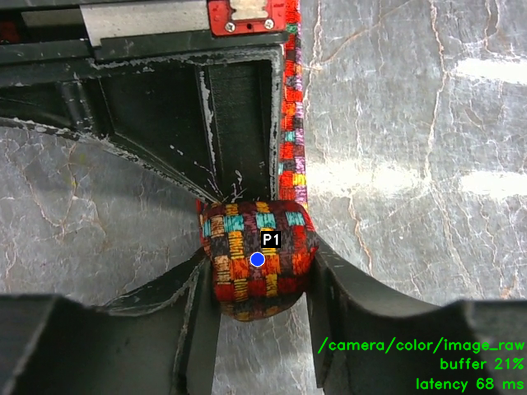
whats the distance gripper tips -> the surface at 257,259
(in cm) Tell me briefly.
4cm away.

